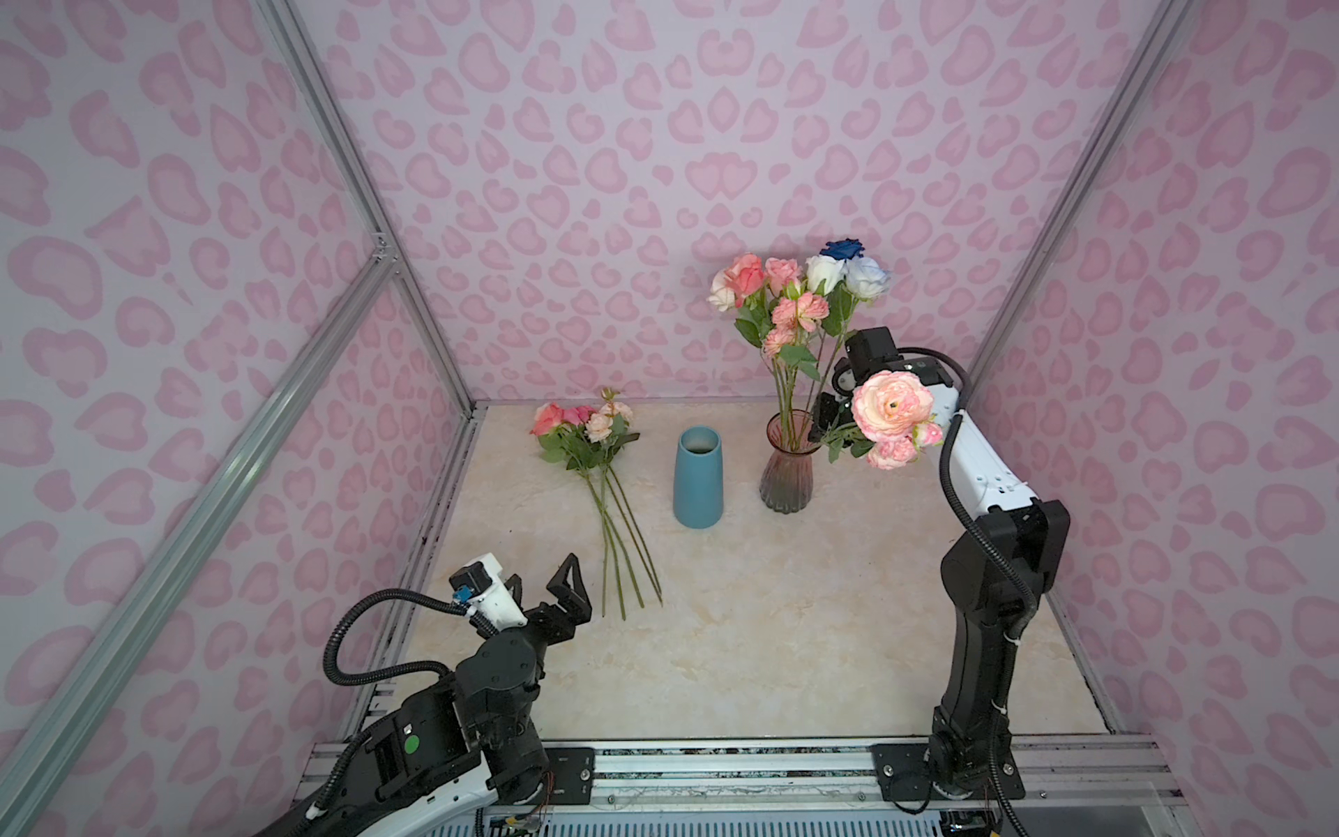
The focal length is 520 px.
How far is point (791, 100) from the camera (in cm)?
80.9
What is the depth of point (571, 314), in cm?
108.9
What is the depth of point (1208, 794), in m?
0.704
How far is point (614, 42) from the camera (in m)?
0.755
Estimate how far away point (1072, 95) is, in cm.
79.0
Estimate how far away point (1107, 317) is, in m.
0.856
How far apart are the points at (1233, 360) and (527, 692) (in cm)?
93.7
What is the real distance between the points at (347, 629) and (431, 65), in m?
0.787
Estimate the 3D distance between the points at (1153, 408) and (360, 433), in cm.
127.0
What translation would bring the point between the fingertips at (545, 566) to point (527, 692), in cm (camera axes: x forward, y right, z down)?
-18.7, 3.5, 8.0
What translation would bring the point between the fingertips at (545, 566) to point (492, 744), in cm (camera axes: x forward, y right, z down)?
-4.9, -5.2, 20.9
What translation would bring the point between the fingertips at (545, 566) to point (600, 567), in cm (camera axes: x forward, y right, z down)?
24.8, 3.2, 5.9
